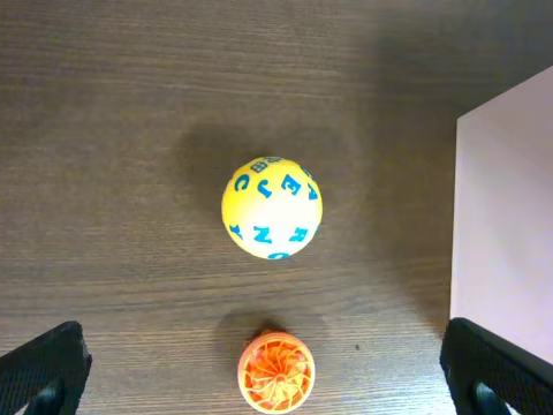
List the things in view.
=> Yellow lettered ball, orange round object, pale flat-sided object, black gripper fingers, wooden surface.
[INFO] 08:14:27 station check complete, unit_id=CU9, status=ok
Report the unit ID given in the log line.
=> The unit ID in the log line is CU9.
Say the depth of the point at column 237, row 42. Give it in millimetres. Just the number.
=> 298
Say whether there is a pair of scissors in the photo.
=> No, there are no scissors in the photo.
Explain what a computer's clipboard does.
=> It temporarily holds copied or cut data so that it can be pasted somewhere else.
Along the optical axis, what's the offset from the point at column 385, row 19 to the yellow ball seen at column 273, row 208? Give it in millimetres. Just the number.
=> -99
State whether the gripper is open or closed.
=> The gripper is open.
